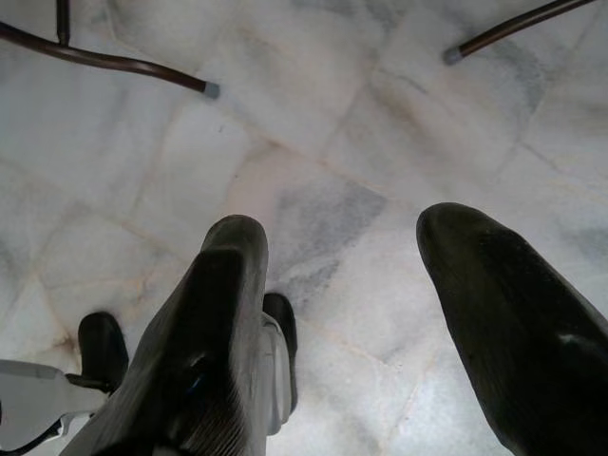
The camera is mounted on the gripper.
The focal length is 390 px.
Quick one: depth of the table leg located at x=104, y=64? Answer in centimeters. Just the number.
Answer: 56.8
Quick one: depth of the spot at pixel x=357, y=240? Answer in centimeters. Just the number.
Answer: 65.0
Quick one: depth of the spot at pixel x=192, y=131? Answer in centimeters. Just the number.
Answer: 68.0
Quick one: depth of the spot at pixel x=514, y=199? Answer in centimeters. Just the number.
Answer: 65.4
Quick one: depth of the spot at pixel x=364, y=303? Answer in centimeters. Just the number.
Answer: 64.0
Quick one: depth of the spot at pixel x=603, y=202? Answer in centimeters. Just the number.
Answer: 65.1
